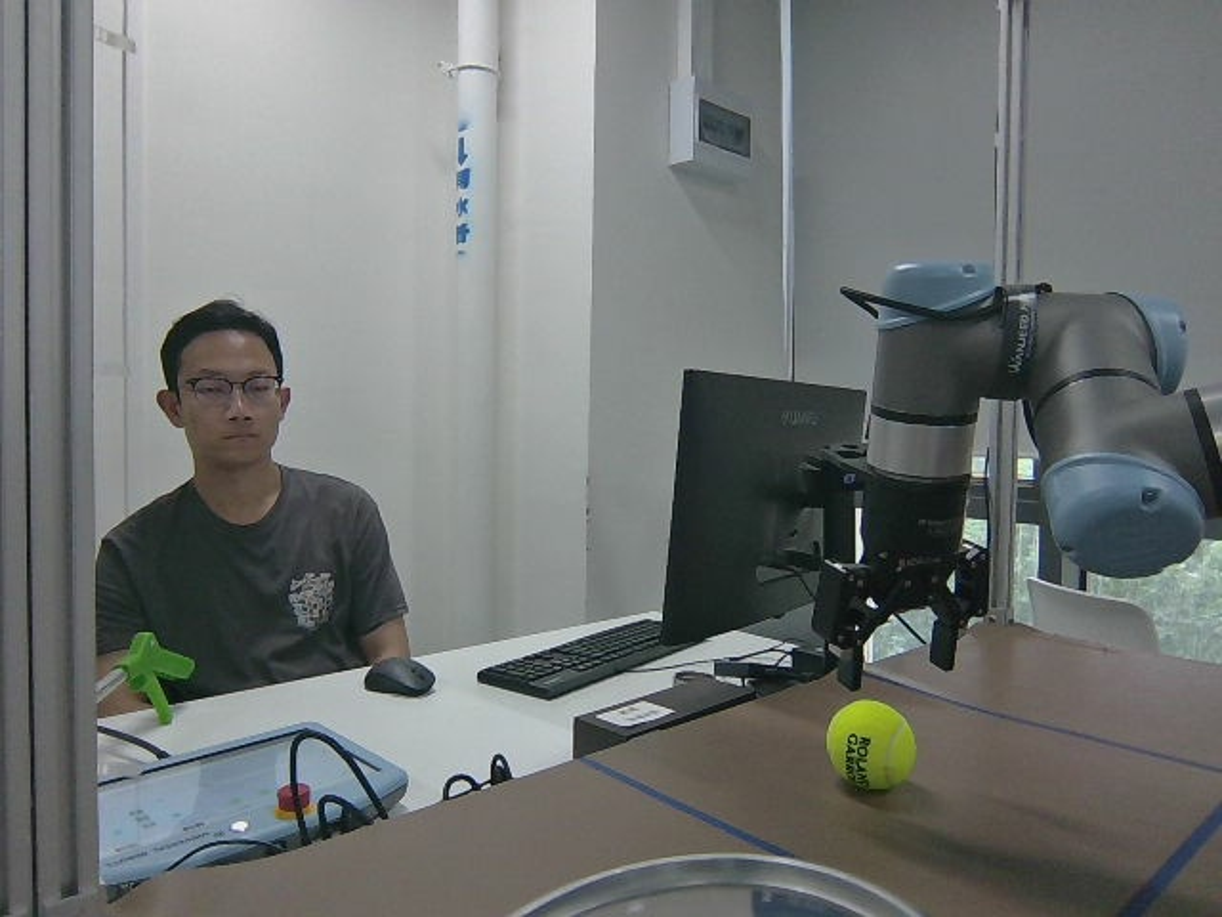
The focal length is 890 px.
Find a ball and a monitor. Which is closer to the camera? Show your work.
Ball: at (871, 744), depth ≈ 68.8 cm
Monitor: at (749, 535), depth ≈ 112.1 cm
Comparison: 68.8 < 112.1
Closer to the camera: ball
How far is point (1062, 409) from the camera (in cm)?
54.0
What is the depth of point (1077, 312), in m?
0.571
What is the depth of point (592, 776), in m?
0.722
